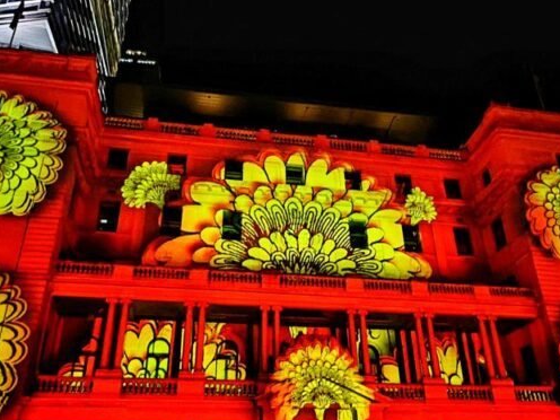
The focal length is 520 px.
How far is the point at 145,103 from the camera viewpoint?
32.6m

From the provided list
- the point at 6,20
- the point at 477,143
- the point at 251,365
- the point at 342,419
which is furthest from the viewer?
the point at 6,20

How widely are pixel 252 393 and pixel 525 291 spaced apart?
13616 mm

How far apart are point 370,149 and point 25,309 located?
18.4 meters

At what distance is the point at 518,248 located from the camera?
25311 mm

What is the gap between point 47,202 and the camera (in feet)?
70.1

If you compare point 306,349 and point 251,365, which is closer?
point 306,349

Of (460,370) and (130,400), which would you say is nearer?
(130,400)

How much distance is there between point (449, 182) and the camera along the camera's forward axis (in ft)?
97.4

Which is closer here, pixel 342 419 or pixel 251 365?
pixel 342 419

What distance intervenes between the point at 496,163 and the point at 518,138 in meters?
1.70

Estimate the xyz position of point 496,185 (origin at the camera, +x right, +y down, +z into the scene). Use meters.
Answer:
(11.31, -1.26, 26.88)

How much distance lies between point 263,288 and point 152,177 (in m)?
7.71

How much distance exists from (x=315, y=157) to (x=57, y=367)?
14.8 metres

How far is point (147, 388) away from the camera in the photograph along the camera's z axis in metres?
19.5

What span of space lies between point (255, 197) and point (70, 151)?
8300 millimetres

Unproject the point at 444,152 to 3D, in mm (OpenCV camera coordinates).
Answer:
(9456, -3264, 29626)

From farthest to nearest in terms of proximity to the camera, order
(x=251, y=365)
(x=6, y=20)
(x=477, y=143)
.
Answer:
(x=6, y=20)
(x=477, y=143)
(x=251, y=365)

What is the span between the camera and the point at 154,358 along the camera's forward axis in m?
22.9

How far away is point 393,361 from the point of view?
24915mm

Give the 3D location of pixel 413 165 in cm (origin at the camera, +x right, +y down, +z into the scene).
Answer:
(750, -248, 2884)

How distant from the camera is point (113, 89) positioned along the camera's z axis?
33.5 meters

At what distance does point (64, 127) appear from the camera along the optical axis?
22.6 metres
